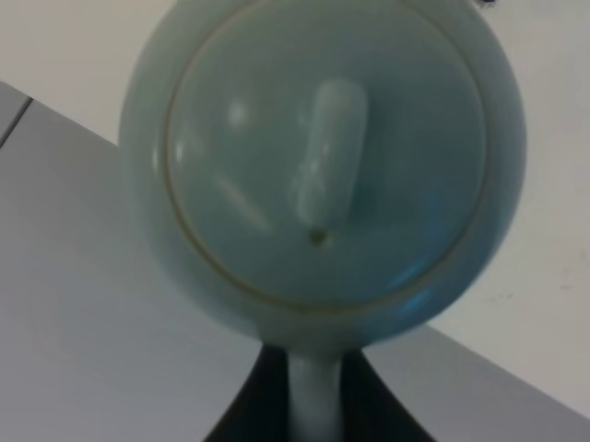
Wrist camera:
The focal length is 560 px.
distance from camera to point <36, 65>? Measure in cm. 30.7 cm
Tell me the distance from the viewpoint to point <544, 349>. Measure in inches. 17.5 in
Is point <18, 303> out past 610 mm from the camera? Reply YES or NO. NO
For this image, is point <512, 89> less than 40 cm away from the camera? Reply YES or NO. YES
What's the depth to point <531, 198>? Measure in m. 0.261 m
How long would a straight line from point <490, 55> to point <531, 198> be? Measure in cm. 9.8 cm
